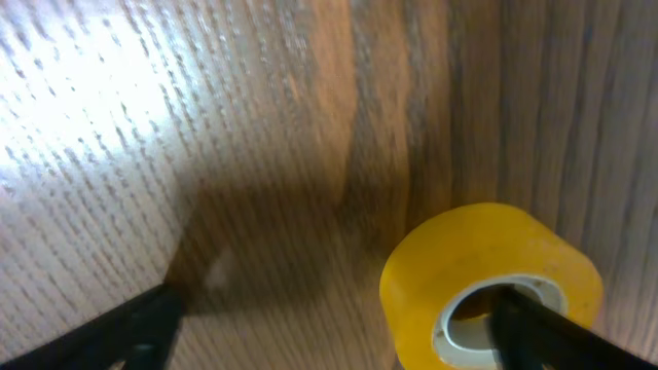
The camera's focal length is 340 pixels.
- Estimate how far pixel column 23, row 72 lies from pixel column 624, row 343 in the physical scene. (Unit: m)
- I'd say 0.201 m.
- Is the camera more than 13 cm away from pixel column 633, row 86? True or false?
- False.
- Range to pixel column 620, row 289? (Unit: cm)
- 11.2 cm from the camera.
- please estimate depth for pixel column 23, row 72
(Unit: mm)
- About 69 mm.
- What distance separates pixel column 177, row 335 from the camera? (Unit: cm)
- 10.0 cm or so.
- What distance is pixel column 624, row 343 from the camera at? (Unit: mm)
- 124 mm from the camera.
